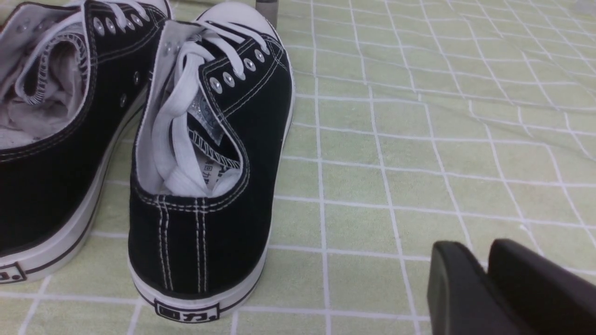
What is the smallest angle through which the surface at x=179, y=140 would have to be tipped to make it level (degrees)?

47

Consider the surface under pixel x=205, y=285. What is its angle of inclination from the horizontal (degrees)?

89

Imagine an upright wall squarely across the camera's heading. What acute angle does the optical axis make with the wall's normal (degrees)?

43

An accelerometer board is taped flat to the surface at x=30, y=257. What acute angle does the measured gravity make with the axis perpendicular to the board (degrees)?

87

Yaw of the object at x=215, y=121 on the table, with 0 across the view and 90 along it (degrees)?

89

